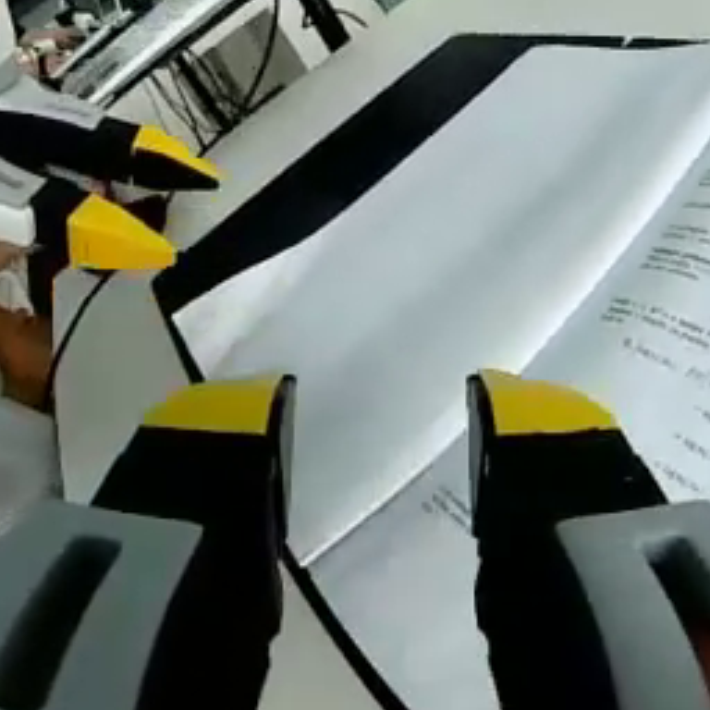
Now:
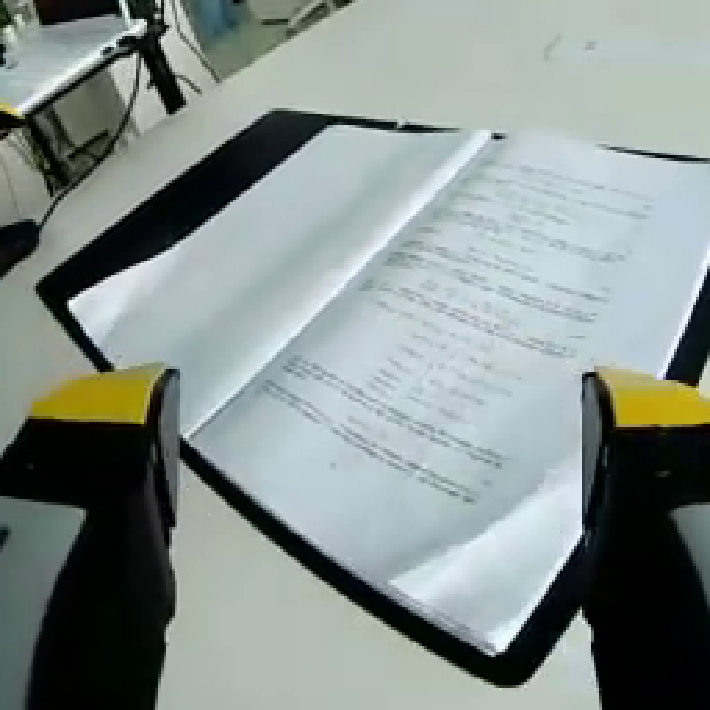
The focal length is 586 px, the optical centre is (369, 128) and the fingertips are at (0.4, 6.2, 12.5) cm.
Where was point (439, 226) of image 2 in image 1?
out of view
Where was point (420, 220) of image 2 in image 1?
[693, 186]
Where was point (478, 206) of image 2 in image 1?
out of view
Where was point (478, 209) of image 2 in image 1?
out of view
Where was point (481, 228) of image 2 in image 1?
out of view
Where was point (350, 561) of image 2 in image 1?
out of view
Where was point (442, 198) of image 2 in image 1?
out of view
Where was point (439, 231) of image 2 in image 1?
out of view
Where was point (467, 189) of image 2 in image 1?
out of view
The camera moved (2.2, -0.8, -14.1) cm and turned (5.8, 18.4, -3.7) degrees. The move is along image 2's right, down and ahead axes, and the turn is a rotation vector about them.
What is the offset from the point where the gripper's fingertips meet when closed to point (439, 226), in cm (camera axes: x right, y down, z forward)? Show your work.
Same point in image 1: out of view, so can't triangulate
Depth by eye ≈ 35.4 cm
Right of the camera = (x - centre x) * depth / focal length = (439 - 369) * 35.4 / 586 = 4.2 cm
Down from the camera = (y - centre y) * depth / focal length = (226 - 128) * 35.4 / 586 = 5.9 cm
From the fingertips = (right, down, depth) - fingertips = (4.2, 5.9, 35.4) - (0.4, 6.2, 12.5) = (3.8, -0.3, 22.9) cm
Between the fingers? no
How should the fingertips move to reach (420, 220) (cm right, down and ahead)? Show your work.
Same point in image 1: (693, 186)
Lens distortion: too large to triangulate
Depth by eye ≈ 36.6 cm
Right of the camera = (x - centre x) * depth / focal length = (420 - 369) * 36.6 / 586 = 3.2 cm
Down from the camera = (y - centre y) * depth / focal length = (220 - 128) * 36.6 / 586 = 5.7 cm
From the fingertips = (right, down, depth) - fingertips = (3.2, 5.7, 36.6) - (0.4, 6.2, 12.5) = (2.8, -0.5, 24.1) cm
Between the fingers? no
